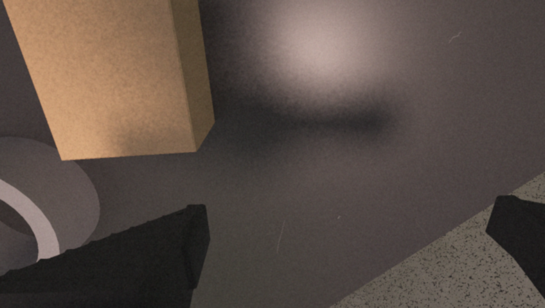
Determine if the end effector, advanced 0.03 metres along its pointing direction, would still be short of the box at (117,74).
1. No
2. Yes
2. Yes
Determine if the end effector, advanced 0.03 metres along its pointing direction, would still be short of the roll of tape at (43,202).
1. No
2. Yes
2. Yes
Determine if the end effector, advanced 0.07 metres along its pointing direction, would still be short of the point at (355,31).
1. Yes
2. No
1. Yes
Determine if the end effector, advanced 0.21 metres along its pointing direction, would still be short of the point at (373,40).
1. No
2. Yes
1. No
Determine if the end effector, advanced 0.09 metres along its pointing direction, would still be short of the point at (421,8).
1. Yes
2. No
1. Yes
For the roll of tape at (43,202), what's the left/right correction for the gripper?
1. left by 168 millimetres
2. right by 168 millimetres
1. left by 168 millimetres
